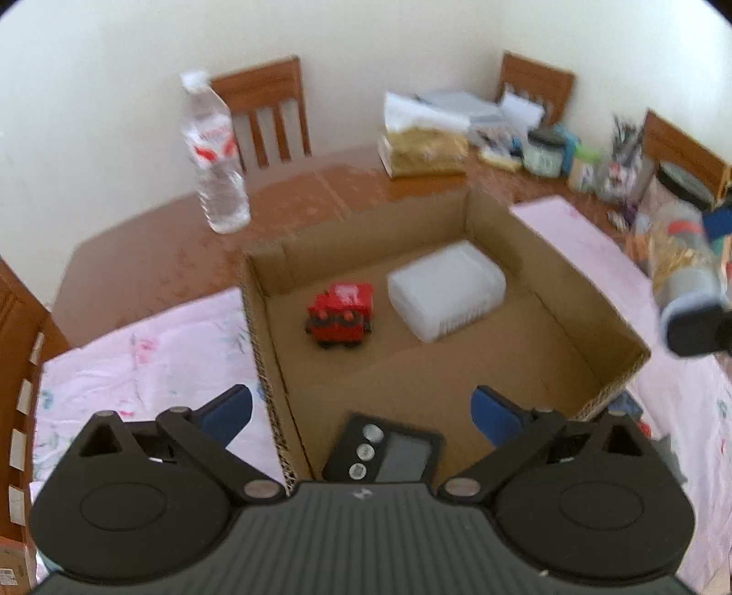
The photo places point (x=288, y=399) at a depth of 9.7 inches.
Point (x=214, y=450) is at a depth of 2.8 inches.
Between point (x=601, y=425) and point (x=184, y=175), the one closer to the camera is point (x=601, y=425).
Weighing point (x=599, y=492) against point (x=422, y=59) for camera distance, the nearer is point (x=599, y=492).
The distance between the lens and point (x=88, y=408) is 9.9 inches.
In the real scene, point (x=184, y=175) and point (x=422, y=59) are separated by 40.1 inches, point to point.
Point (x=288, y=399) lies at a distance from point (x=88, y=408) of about 8.9 inches.
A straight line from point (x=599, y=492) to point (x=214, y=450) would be 3.4 inches long.
